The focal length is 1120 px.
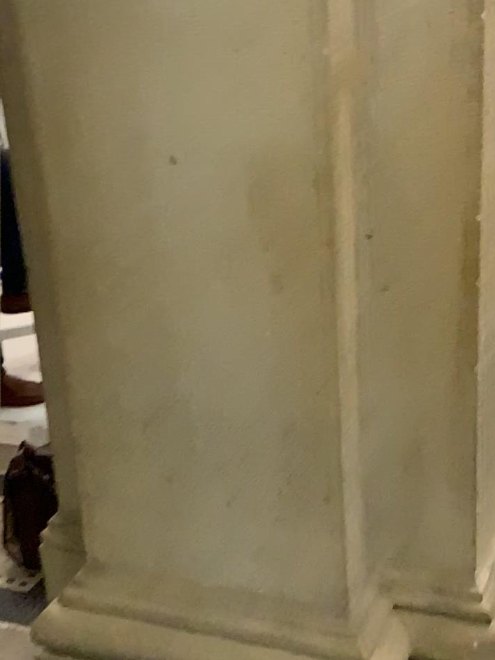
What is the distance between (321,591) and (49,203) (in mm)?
837

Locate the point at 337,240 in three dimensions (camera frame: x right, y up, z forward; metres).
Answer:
(0.14, 0.14, 1.76)

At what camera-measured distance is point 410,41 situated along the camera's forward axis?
1767 mm

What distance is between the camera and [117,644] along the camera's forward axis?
211 centimetres

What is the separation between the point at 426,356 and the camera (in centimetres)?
193

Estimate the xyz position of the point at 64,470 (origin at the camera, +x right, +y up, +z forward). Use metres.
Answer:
(-0.36, -0.28, 2.16)

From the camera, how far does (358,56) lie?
5.93 feet

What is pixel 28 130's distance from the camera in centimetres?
195

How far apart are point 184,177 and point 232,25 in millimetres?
253

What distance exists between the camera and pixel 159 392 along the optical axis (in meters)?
1.97

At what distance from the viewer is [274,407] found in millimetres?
1889

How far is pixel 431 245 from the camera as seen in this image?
1.86 meters

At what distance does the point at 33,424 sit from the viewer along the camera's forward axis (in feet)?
11.4

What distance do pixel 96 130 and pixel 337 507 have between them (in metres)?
0.75

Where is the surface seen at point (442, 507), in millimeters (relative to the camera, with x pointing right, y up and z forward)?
(352, -323, 2022)
